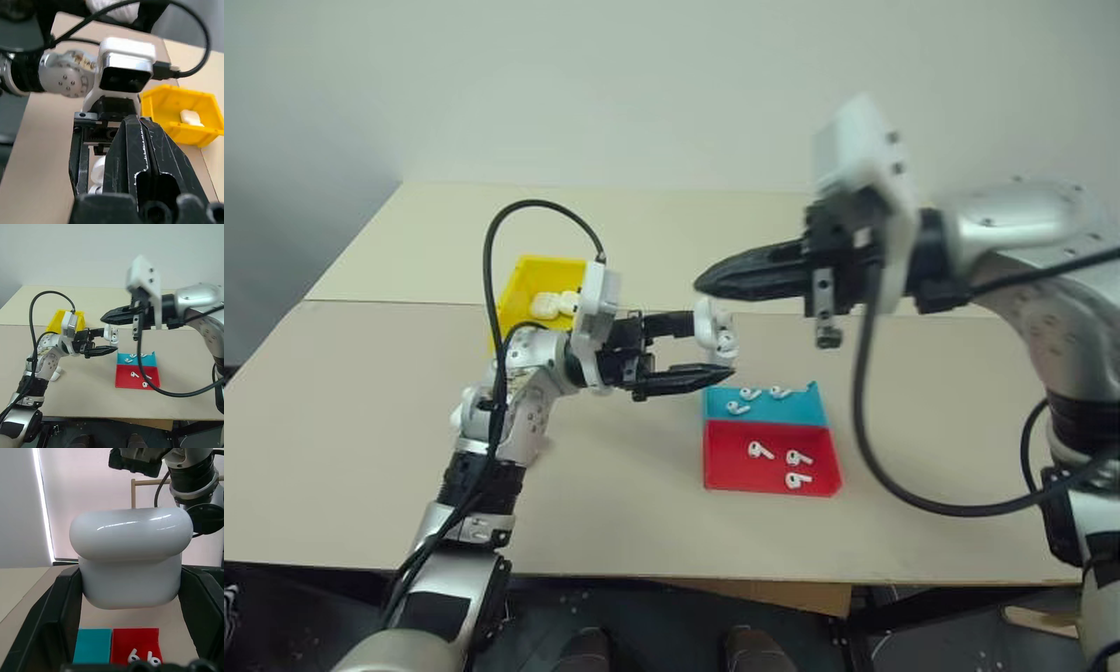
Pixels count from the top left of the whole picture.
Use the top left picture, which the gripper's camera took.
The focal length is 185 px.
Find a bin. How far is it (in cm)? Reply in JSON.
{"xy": [166, 109], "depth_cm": 45.5}
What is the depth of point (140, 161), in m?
0.061
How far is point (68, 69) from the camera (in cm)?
23.4
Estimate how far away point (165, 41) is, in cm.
71.4
